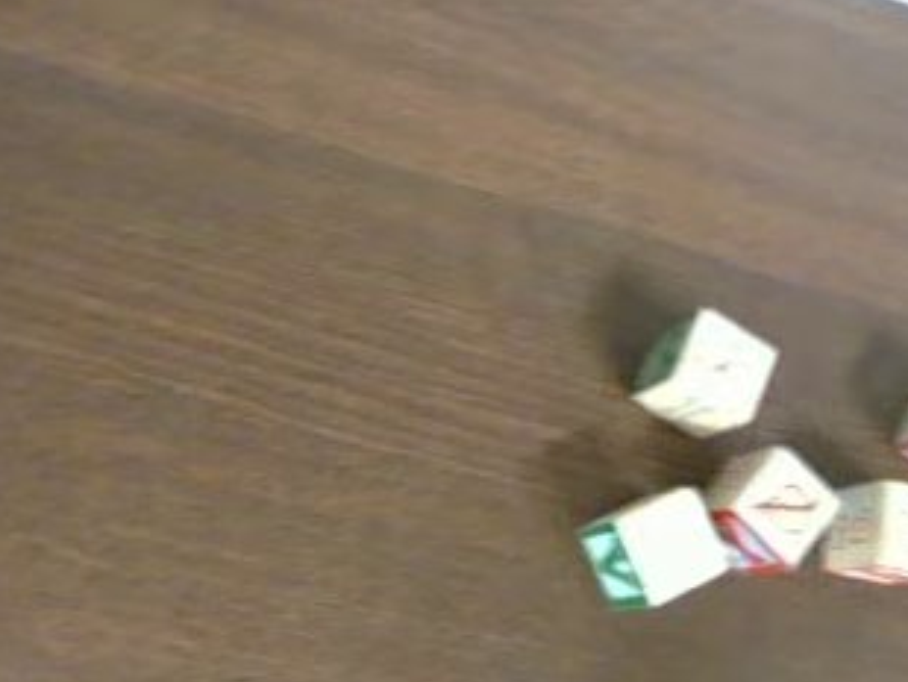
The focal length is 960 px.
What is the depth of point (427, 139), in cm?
34.9
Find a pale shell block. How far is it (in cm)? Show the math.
Position in the image: (709, 365)
Endpoints: (655, 348), (760, 401)
Apparent size = √((760 - 655)² + (401 - 348)²) = 118 px
Real size ≈ 3.9 cm
Depth = focal length · real size / apparent size = 960 · 3.9 / 118 = 31.7 cm
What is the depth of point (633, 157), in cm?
36.8
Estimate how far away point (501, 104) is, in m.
0.359
